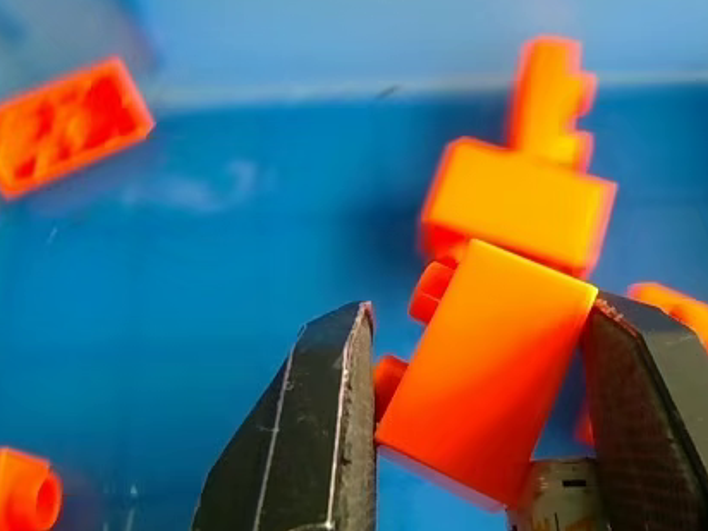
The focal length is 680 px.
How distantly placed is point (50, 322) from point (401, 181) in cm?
7.5

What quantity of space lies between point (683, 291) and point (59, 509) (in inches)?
4.85

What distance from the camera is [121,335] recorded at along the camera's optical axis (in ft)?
0.443

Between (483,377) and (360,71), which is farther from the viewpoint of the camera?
(360,71)

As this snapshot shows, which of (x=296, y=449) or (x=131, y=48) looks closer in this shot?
(x=296, y=449)

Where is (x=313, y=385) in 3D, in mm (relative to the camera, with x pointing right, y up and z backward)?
(-4, -14, -77)

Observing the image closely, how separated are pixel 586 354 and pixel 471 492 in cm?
2.8

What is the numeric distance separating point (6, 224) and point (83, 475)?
56 mm

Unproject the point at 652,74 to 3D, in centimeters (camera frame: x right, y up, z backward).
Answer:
(6.9, 4.4, -15.1)

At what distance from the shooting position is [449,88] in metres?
0.151

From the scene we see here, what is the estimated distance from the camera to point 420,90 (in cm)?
15.1

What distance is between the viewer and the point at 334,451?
0.066 meters

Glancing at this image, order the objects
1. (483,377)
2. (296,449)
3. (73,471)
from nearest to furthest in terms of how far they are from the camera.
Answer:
1. (296,449)
2. (483,377)
3. (73,471)

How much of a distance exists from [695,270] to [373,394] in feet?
0.259

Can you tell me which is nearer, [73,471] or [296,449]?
[296,449]

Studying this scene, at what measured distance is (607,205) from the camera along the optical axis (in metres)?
0.140

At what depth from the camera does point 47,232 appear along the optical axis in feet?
0.475

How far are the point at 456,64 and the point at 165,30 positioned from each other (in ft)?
0.197

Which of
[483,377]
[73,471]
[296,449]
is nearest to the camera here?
[296,449]

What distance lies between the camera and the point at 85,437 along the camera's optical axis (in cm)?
12.6

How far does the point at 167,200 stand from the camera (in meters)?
0.146

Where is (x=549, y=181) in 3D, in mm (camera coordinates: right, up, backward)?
(37, 16, -125)

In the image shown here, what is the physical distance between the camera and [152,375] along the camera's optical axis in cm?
13.1
